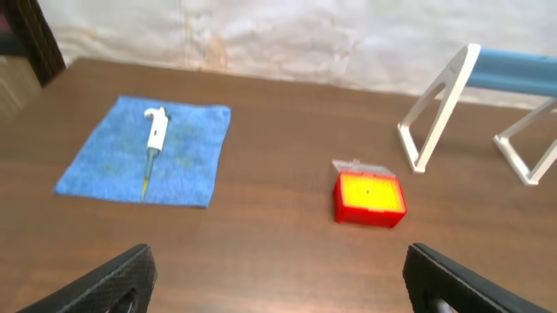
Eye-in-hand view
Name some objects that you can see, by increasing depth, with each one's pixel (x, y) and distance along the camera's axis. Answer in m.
white and blue rack: [473, 65], 0.527 m
blue cloth: [110, 165], 0.587 m

